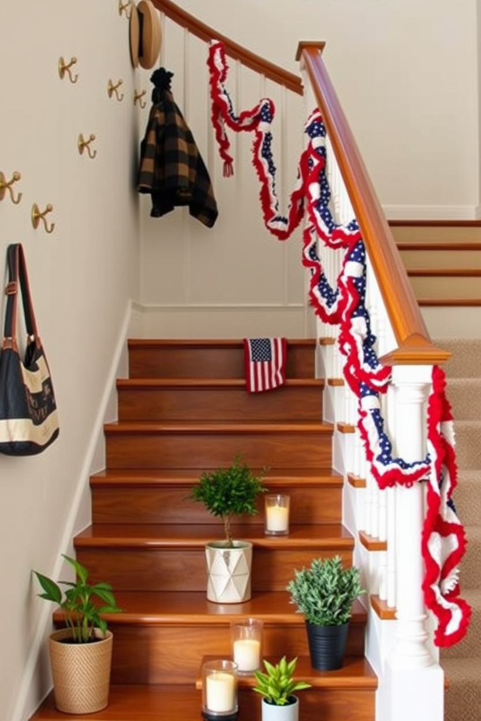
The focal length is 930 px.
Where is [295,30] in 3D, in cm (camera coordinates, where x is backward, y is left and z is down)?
(-507, -29, -178)

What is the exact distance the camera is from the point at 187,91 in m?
4.76

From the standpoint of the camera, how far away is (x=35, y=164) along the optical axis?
99.4 inches

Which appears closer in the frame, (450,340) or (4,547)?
(4,547)

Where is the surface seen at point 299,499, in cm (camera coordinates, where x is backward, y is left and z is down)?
(-309, -20, 46)

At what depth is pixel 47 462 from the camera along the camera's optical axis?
261cm

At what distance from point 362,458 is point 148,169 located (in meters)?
1.81

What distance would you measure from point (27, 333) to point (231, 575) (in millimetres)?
930

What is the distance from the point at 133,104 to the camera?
4.03 m

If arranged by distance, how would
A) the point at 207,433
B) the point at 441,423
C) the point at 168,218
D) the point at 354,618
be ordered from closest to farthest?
1. the point at 441,423
2. the point at 354,618
3. the point at 207,433
4. the point at 168,218

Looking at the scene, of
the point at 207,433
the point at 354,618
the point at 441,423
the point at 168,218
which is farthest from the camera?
the point at 168,218

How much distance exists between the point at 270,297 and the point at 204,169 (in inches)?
30.5

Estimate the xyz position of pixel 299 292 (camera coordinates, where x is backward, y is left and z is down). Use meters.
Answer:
(-4.67, -0.30, -0.34)

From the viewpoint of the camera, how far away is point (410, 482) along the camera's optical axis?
2.16 meters

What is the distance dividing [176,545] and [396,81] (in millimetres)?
3234

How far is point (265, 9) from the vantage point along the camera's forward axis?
5.06 m

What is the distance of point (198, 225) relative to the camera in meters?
4.65

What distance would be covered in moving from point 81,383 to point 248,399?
2.42 ft

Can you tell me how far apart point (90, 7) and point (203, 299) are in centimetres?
175

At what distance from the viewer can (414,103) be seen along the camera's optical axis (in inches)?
201

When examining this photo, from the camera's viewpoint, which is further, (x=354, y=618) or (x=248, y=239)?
(x=248, y=239)

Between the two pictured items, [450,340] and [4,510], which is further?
[450,340]

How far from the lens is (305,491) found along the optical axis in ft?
10.2
